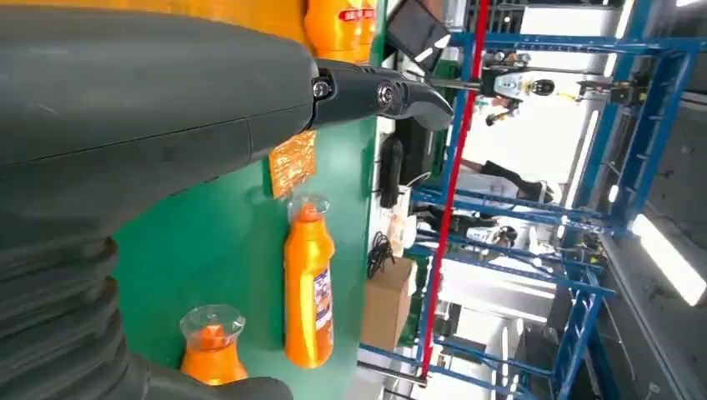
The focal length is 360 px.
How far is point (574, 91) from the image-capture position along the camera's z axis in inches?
135.37

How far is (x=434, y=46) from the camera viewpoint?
86.4 centimetres

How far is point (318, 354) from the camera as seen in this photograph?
1.923ft

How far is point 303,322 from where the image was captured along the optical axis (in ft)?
1.831

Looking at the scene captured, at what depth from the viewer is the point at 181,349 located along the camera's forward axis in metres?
0.366

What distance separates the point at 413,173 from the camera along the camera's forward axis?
1.034 meters
